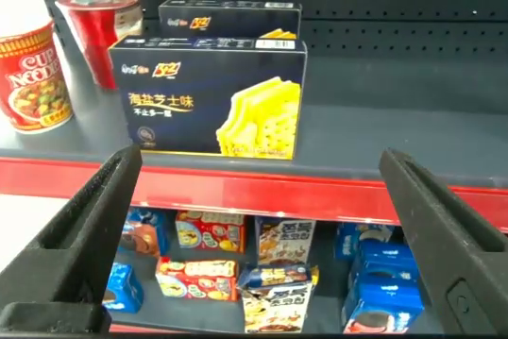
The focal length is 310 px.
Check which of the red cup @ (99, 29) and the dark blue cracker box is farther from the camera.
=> The red cup.
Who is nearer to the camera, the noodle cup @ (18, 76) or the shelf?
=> The noodle cup.
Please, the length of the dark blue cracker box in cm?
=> 17.4 cm.
